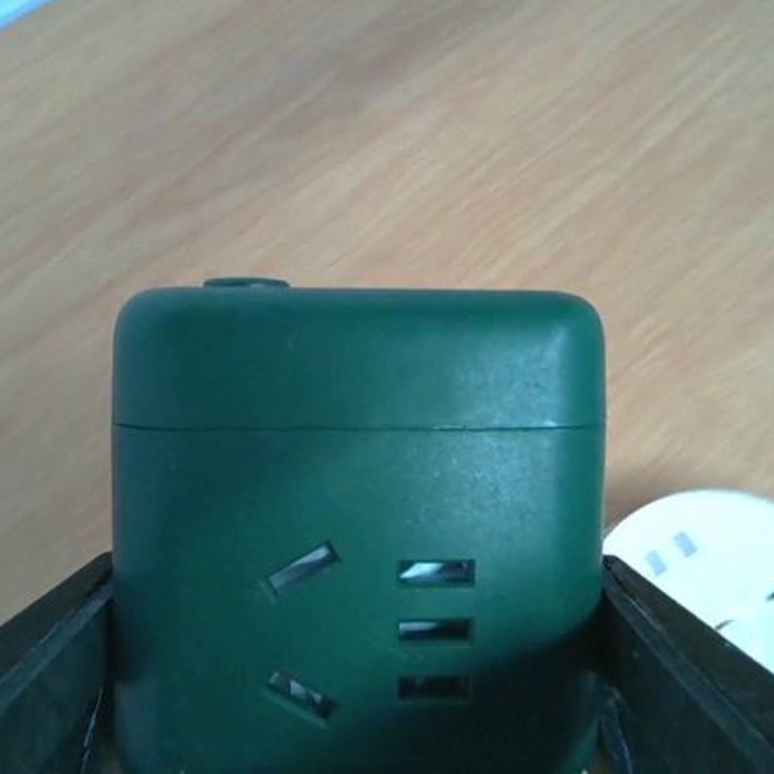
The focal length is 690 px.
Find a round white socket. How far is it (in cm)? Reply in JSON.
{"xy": [739, 559], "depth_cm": 22.9}
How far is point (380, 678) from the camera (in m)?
0.07
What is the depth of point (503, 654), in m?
0.07
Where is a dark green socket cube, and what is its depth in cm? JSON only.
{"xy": [358, 471], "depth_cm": 7.2}
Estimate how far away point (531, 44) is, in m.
0.37
